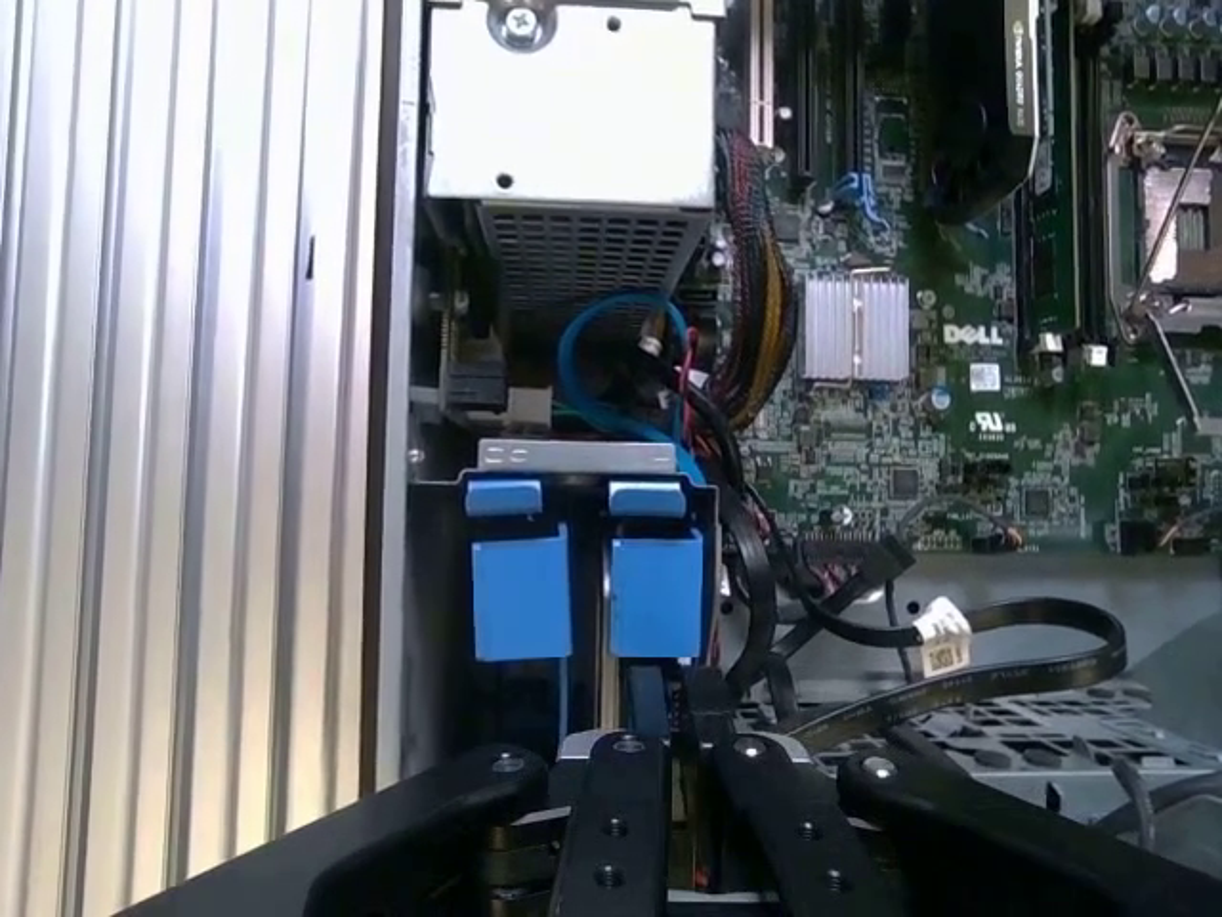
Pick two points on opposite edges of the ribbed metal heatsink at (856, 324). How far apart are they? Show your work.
Actual span ≈ 4.3 cm
Endpoints: (856, 274), (856, 379)
Apparent span = 379 - 274 = 105 px
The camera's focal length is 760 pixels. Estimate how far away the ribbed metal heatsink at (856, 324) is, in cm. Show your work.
Depth = focal length · actual span / apparent span = 760 · 4.3 / 105 = 31.1 cm
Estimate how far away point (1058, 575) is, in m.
0.327
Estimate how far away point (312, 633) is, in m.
0.313
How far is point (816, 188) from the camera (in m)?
0.314
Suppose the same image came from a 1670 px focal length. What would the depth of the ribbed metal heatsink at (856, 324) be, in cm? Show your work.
Depth = focal length · actual span / apparent span = 1670 · 4.3 / 105 = 68.4 cm
